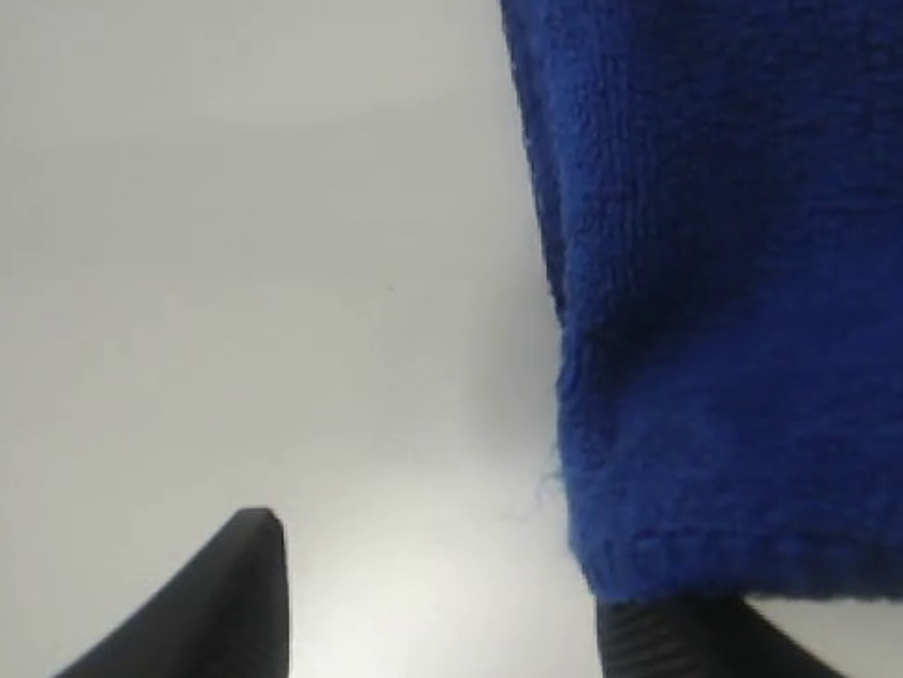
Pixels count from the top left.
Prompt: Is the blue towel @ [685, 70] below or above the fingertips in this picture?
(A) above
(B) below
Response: (A)

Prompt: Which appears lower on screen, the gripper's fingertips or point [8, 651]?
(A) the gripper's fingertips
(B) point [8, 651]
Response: (B)

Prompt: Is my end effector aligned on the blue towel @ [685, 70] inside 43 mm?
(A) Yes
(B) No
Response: (B)

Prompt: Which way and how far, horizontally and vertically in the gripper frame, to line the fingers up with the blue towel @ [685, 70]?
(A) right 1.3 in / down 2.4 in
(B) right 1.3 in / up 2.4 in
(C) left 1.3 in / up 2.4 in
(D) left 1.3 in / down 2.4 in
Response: (B)

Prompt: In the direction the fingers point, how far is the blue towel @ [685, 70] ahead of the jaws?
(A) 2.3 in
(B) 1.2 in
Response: (B)

